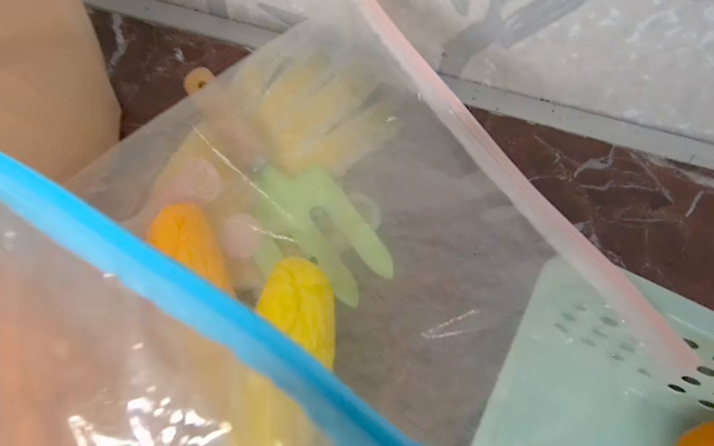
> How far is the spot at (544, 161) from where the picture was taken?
around 385 millimetres
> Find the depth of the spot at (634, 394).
around 321 millimetres
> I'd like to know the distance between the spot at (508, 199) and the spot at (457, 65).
around 179 millimetres
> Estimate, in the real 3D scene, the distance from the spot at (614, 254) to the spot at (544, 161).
around 70 millimetres
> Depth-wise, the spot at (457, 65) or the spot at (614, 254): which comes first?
the spot at (614, 254)
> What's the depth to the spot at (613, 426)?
around 316 millimetres
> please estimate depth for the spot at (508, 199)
around 284 millimetres
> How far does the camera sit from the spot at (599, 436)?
around 314 millimetres
